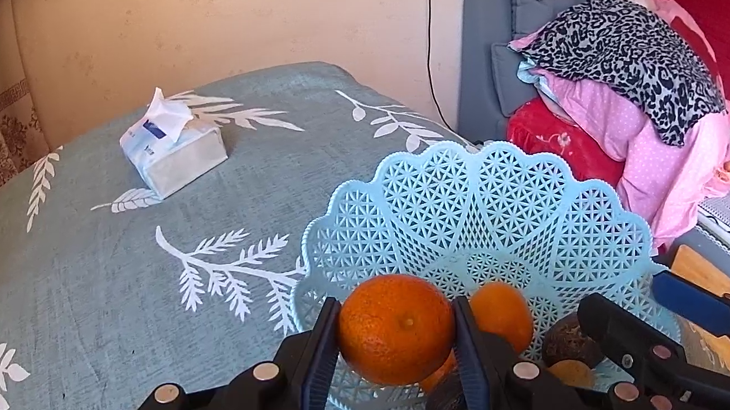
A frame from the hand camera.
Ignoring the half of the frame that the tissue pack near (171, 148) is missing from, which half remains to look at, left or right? left
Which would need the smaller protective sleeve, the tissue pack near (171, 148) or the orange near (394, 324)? the orange
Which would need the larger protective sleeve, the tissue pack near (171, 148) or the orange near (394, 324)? the tissue pack
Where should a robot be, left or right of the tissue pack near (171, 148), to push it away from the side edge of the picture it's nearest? left
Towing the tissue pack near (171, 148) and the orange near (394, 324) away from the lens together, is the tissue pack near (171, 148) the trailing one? no
